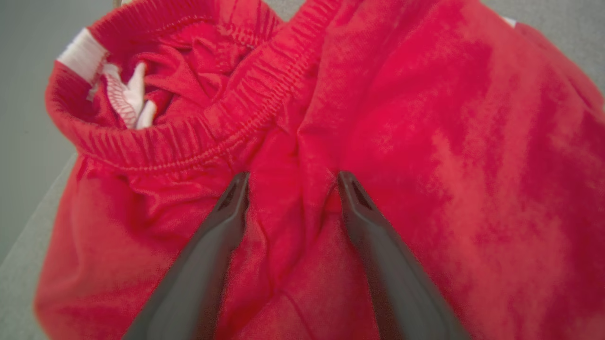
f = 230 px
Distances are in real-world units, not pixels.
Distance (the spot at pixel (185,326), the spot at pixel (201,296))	0.8 centimetres
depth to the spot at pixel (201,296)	5.7 centimetres
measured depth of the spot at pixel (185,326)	5.0 centimetres
